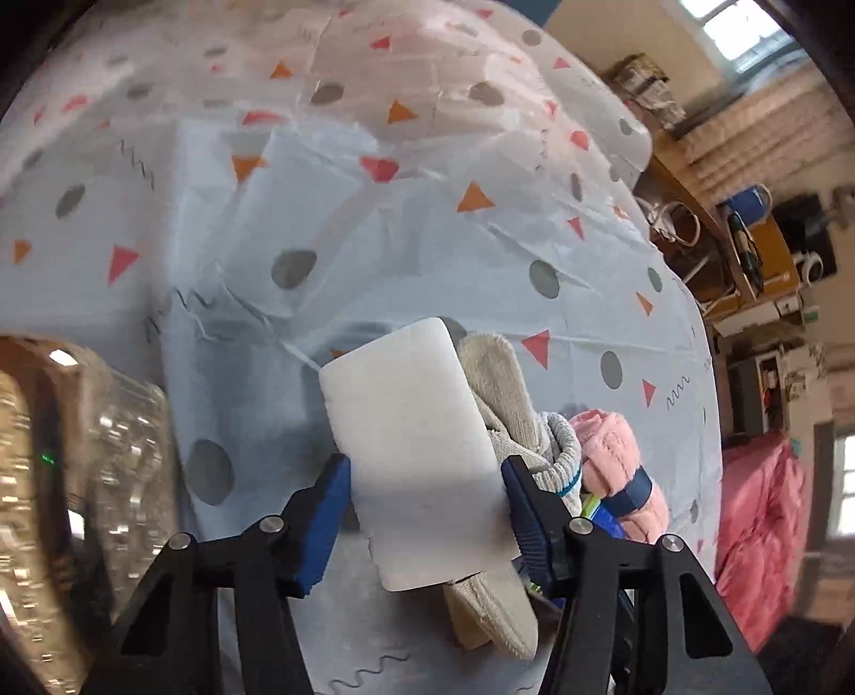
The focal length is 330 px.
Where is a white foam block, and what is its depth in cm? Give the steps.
Location: (413, 455)
Opposite edges: (352, 476), (486, 435)
Size in the image = √((486 - 352)² + (476 - 435)²) = 140 px
Physical size ≈ 5.5 cm
Depth = focal length · physical size / size in the image = 330 · 5.5 / 140 = 13.0 cm
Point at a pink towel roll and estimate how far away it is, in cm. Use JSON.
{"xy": [615, 455], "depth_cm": 17.6}
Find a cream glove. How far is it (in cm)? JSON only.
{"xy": [502, 395], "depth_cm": 15.1}
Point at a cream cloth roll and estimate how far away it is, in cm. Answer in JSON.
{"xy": [492, 615], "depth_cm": 13.2}
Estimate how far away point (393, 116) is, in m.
0.20
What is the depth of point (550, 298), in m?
0.23
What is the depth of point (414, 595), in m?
0.15
